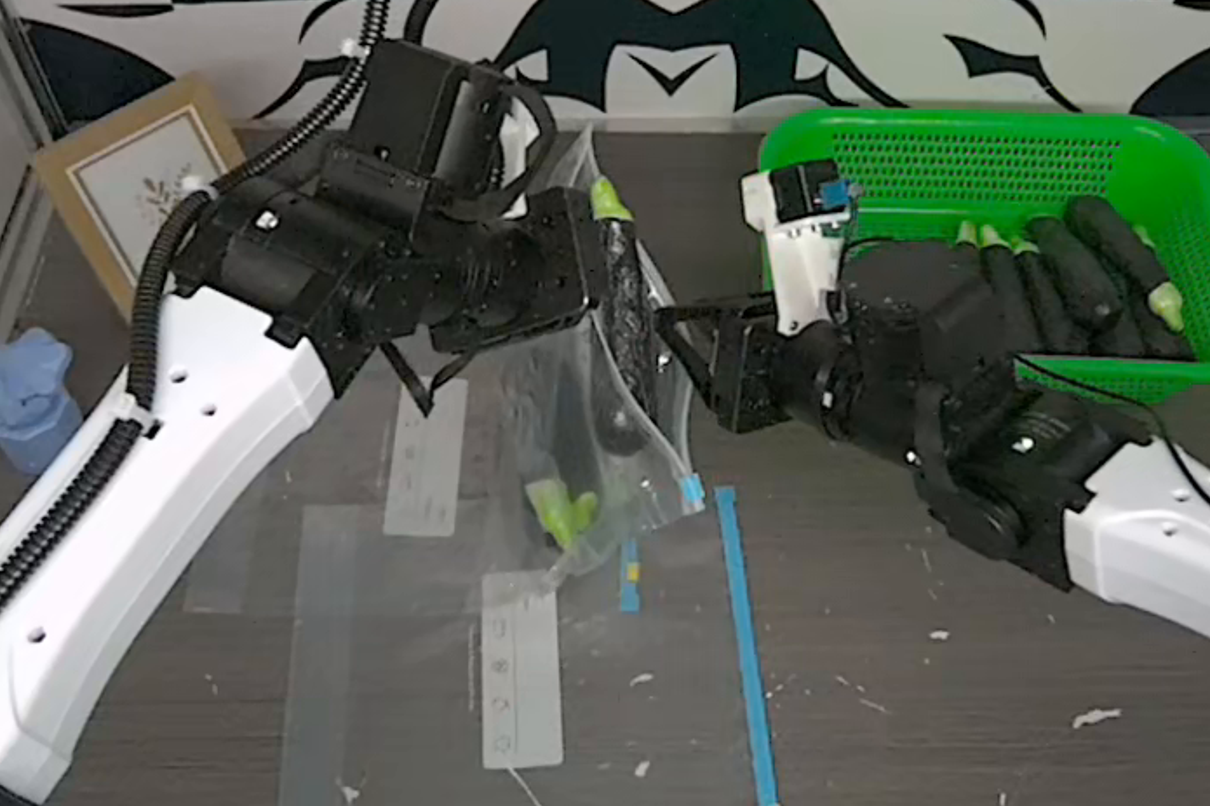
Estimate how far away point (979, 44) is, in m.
1.210
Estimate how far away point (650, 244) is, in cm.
78.8
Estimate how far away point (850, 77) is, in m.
1.234
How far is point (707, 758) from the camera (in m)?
0.875
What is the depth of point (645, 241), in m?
0.789
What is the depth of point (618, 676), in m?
0.906
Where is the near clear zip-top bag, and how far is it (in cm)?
(463, 690), 89.7 cm
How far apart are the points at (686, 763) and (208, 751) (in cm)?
32.0
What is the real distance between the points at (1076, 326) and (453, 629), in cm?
53.2
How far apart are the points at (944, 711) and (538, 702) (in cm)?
27.4
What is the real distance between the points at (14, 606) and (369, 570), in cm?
52.7
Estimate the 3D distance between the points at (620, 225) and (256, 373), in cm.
33.2
